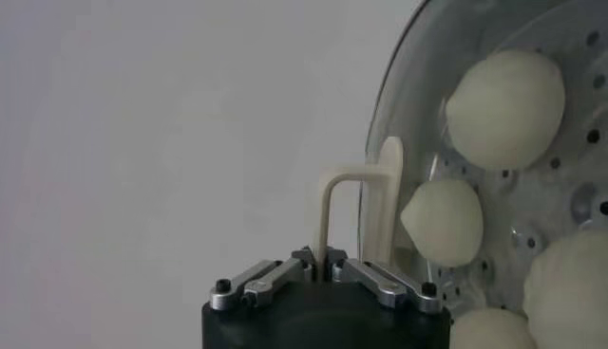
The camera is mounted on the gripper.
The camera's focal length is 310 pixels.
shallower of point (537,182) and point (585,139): point (585,139)
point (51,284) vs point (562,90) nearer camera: point (562,90)
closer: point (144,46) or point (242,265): point (144,46)
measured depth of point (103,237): 48.2 cm
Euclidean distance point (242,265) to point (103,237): 22.0 cm
